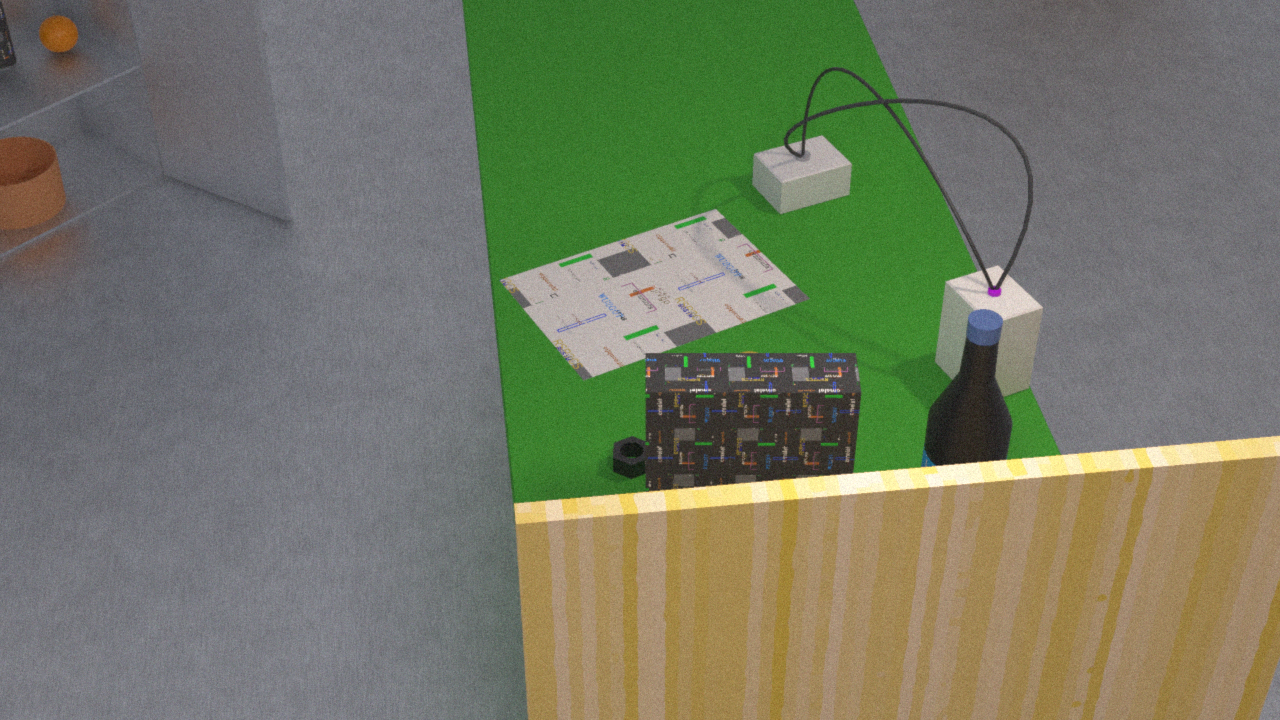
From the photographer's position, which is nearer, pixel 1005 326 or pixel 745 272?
pixel 1005 326

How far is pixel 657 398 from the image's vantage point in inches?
59.28

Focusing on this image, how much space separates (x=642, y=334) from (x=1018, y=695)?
0.743 meters

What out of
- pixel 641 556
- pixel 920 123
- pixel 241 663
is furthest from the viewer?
pixel 920 123

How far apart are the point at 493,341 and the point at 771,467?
1.516 metres

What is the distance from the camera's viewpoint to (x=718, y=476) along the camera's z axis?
5.127ft

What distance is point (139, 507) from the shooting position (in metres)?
2.711

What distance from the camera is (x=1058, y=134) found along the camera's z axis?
352.4 centimetres

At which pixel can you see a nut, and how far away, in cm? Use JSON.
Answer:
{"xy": [626, 463], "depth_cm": 181.4}

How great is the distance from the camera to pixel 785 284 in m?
2.080

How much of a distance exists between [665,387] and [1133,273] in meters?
1.879

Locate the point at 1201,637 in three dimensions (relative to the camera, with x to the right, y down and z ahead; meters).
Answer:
(0.433, 0.214, 1.372)

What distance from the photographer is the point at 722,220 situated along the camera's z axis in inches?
85.85

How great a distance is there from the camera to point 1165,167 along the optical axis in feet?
11.259

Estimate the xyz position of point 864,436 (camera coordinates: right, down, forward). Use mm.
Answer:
(237, 81, 1874)

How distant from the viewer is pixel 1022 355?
1.893 metres

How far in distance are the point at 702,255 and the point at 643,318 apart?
0.141 meters

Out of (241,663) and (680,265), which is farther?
(241,663)
